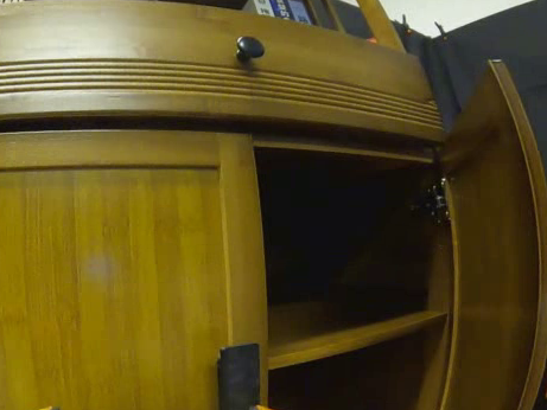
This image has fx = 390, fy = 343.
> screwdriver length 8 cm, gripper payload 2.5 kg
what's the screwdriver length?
8 cm
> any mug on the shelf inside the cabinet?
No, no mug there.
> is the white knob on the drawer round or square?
The knob is black, and it's rounded.
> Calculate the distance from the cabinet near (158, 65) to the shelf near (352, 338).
About 34.5 centimetres
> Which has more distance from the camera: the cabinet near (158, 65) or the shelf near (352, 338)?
The shelf
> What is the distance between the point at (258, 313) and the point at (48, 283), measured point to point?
About 16.3 centimetres
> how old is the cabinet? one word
Unknown
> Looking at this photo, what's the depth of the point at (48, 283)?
About 21.7 centimetres
